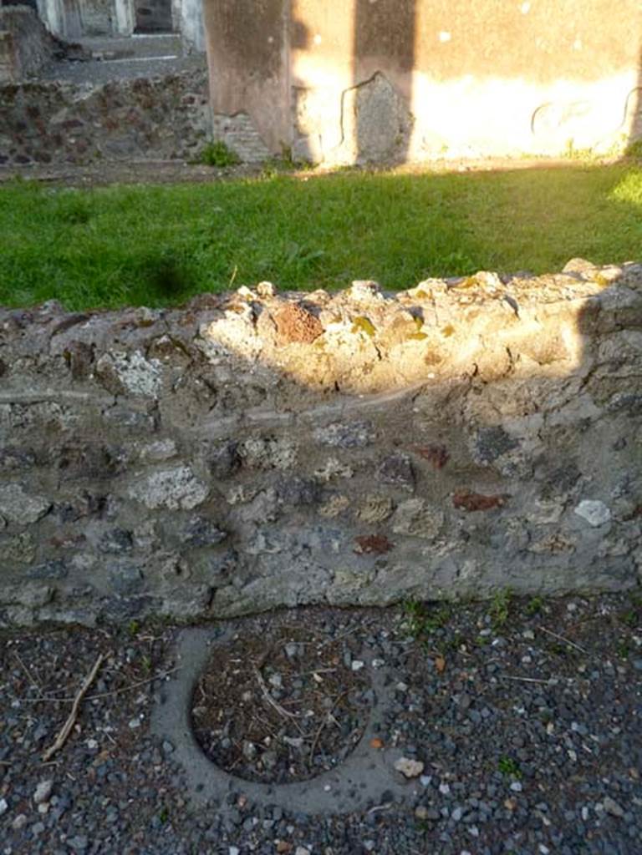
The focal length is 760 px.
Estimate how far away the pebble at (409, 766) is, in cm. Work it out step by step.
Edge pixels: (394, 767), (424, 767)
Physical size ≈ 8.0 cm
Size in the image = 424 − 394 = 30 px
Distance = focal length × physical size / size in the image = 760 × 8.0 / 30 = 202.7 cm
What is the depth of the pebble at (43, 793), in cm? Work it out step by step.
Edge pixels: (48, 779), (38, 804)
Physical size ≈ 7.1 cm
Size in the image = √((48 − 38)² + (804 − 779)²) = 27 px
Distance = focal length × physical size / size in the image = 760 × 7.1 / 27 = 199.9 cm
